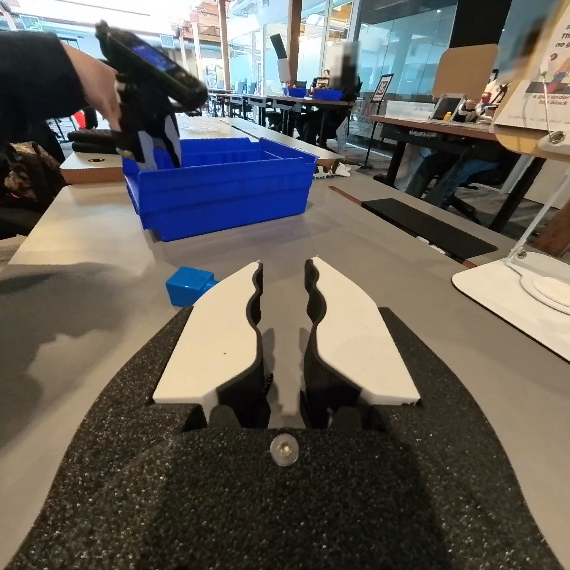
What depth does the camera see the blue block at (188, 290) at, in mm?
239
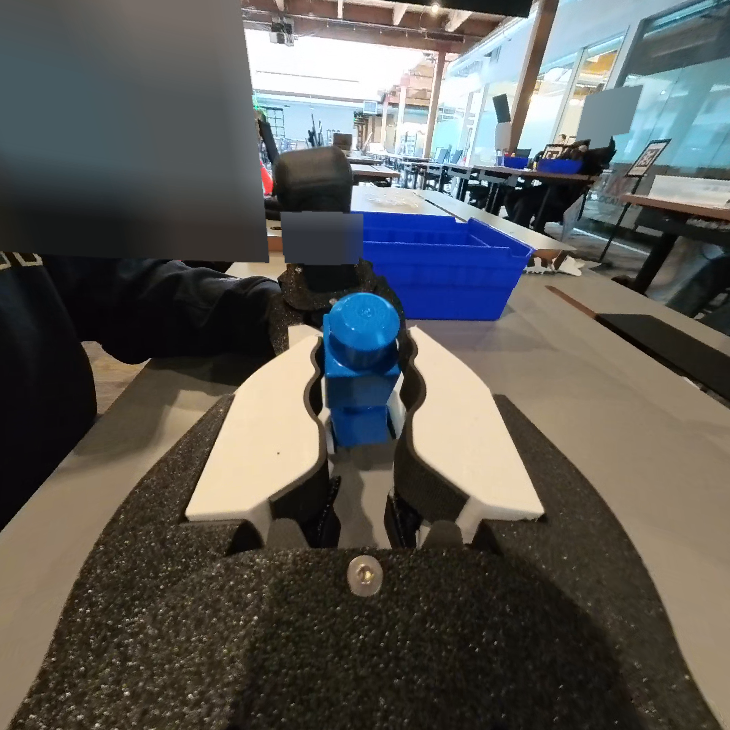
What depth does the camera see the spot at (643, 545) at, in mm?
189
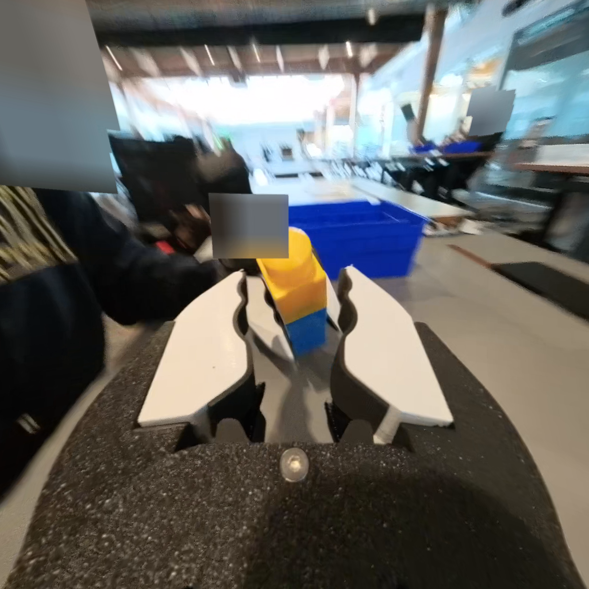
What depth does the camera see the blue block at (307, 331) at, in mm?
179
